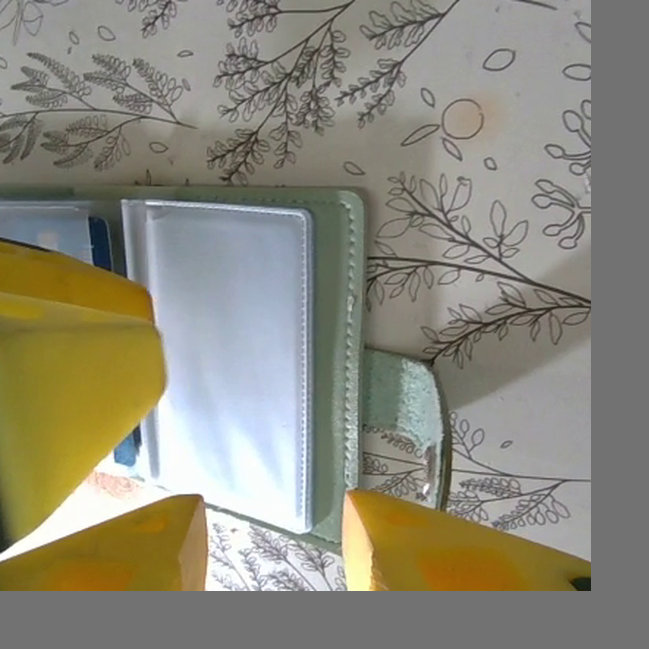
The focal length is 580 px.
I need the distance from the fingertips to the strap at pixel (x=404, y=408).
It measures 68mm.
